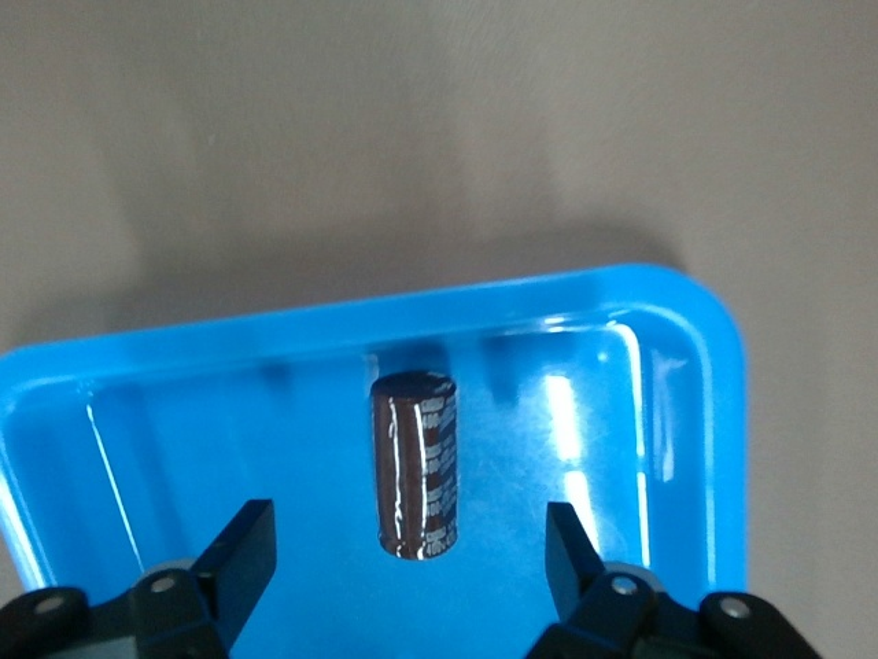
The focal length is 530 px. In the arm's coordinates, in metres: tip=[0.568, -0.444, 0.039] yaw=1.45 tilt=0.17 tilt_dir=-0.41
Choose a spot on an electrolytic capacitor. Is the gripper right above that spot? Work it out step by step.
Electrolytic capacitor: at (414, 466)
Spot straight below the gripper: (415, 505)
Error right in the image: about 0.001 m
Error up in the image: about 0.016 m
Image right, in the arm's axes = (cos(yaw), sin(yaw)) = (cos(1.45), sin(1.45)) = (0.121, 0.993)
Image up, in the arm's axes = (-sin(yaw), cos(yaw)) = (-0.993, 0.121)
Move = error right * image right + error up * image up = 0.001 * (0.121, 0.993) + 0.016 * (-0.993, 0.121) = (-0.016, 0.003) m
Goal = tip + move = (0.568, -0.444) + (-0.016, 0.003) = (0.552, -0.441) m
Length of the move = sqrt((-0.016)^2 + 0.003^2) = 0.016 m
Lined up (within 0.02 m)? 0.016 < 0.02, so yes
